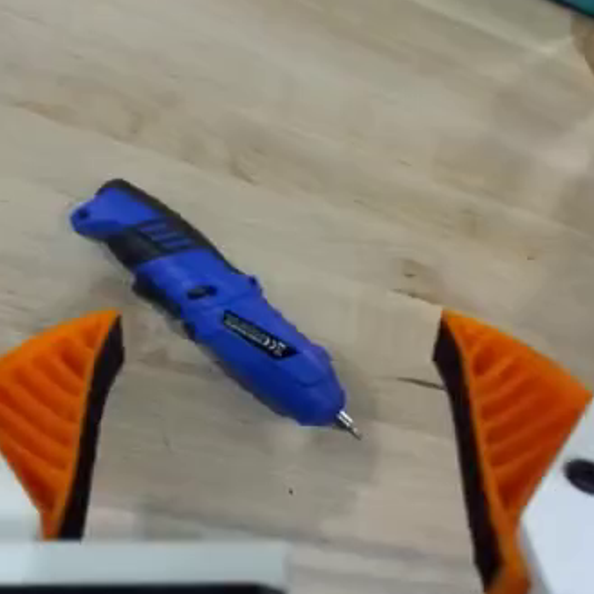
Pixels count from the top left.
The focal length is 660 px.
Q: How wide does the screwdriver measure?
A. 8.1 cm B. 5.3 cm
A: B.
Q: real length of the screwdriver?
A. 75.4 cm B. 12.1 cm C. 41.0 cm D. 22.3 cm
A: D.
